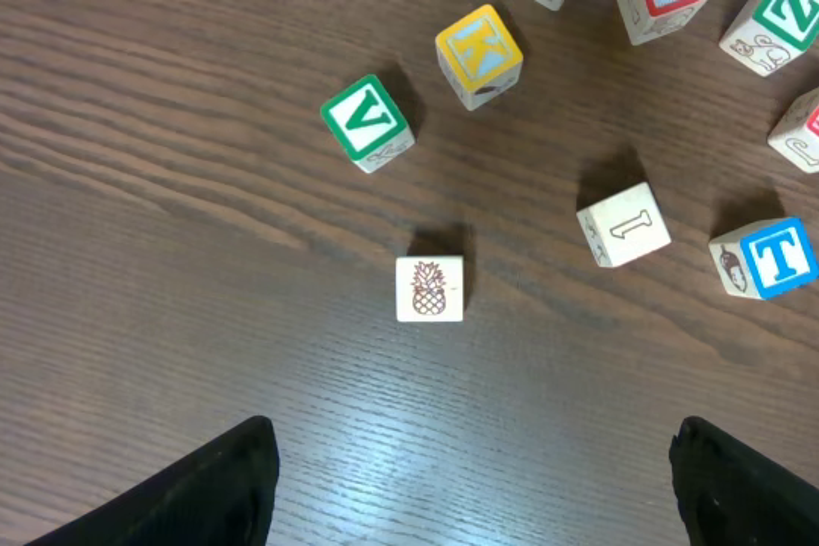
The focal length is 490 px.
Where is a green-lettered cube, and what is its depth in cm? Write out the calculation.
Position in the image: (367, 123)
Opposite edges: (345, 90), (390, 158)
Apparent size = sqrt((390 - 345)^2 + (158 - 90)^2) = 82 px
Physical size ≈ 3.6 cm
Depth = focal length * physical size / apparent size = 490 * 3.6 / 82 = 21.5 cm
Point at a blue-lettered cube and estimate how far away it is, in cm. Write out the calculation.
Position in the image: (765, 258)
Opposite edges: (751, 225), (779, 294)
Apparent size = sqrt((779 - 751)^2 + (294 - 225)^2) = 74 px
Physical size ≈ 3.4 cm
Depth = focal length * physical size / apparent size = 490 * 3.4 / 74 = 22.5 cm
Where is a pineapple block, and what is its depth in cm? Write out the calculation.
Position in the image: (428, 273)
Opposite edges: (396, 288), (463, 288)
Apparent size = 463 - 396 = 67 px
Physical size ≈ 3.0 cm
Depth = focal length * physical size / apparent size = 490 * 3.0 / 67 = 21.9 cm
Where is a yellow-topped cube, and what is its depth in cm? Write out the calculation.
Position in the image: (478, 53)
Opposite edges: (448, 77), (512, 36)
Apparent size = sqrt((512 - 448)^2 + (77 - 36)^2) = 76 px
Physical size ≈ 3.4 cm
Depth = focal length * physical size / apparent size = 490 * 3.4 / 76 = 21.9 cm
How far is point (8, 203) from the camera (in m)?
0.253
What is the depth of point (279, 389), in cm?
25.6
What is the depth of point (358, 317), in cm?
25.4
